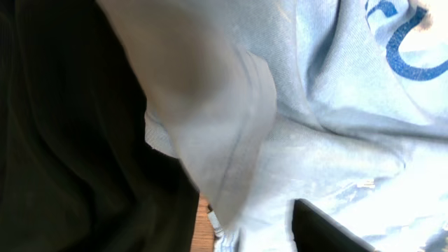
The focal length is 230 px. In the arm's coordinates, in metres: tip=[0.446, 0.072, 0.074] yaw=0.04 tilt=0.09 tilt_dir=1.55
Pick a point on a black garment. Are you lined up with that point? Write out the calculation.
Black garment: pixel (99, 195)
Spot straight below the gripper: (223, 166)
Error right in the image ≈ -0.089 m
Error up in the image ≈ -0.039 m
Image right, in the arm's axes = (cos(yaw), sin(yaw)) = (cos(0.04), sin(0.04)) = (0.999, 0.040)
Image up, in the arm's axes = (-sin(yaw), cos(yaw)) = (-0.040, 0.999)
Move = error right · image right + error up · image up = -0.089 · (0.999, 0.040) + (-0.039) · (-0.040, 0.999) = (-0.087, -0.043) m
Target = tip + move = (0.446, 0.072) + (-0.087, -0.043) = (0.359, 0.029) m
Distance to move = √((-0.087)² + (-0.043)²) = 0.097 m
Lined up (within 0.02 m)? 0.097 ≥ 0.02, so no
